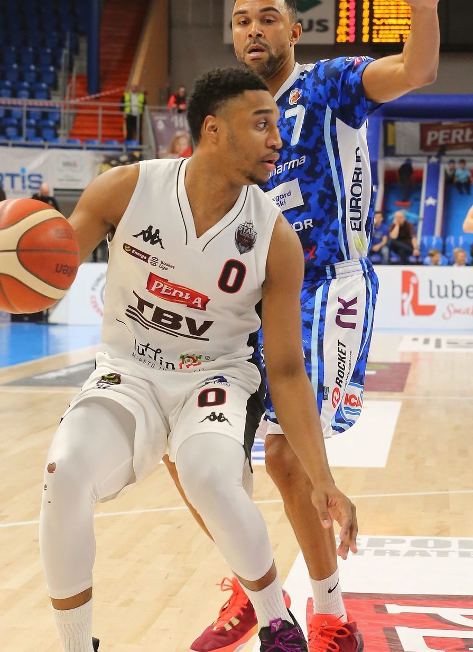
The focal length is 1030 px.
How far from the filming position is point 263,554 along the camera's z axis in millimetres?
2582

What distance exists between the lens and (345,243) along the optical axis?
3228 mm

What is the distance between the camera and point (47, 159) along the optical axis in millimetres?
19266

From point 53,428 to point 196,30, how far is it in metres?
19.9

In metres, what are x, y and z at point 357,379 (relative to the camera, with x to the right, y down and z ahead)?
(0.38, 0.17, 3.25)

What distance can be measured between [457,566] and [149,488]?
2.04 meters

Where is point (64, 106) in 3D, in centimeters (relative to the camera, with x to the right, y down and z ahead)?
(-369, -471, 2213)

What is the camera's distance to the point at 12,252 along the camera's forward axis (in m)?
2.63

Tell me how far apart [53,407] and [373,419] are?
8.30 feet

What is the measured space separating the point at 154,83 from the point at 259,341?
72.4 feet

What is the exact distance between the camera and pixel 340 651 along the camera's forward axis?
9.77ft

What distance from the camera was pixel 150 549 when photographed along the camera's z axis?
4.30 m

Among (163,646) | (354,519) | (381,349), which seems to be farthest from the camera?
(381,349)

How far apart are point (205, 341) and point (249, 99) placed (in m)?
0.65

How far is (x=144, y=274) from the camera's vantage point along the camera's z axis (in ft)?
9.12

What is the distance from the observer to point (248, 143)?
266cm

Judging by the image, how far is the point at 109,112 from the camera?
857 inches

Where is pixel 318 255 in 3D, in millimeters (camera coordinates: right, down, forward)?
(257, -221, 3227)

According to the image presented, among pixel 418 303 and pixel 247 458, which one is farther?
pixel 418 303

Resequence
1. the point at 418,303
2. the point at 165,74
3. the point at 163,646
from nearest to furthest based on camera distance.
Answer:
1. the point at 163,646
2. the point at 418,303
3. the point at 165,74

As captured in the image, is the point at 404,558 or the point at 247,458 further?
the point at 404,558

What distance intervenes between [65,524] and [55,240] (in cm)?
70

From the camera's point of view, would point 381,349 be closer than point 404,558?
No
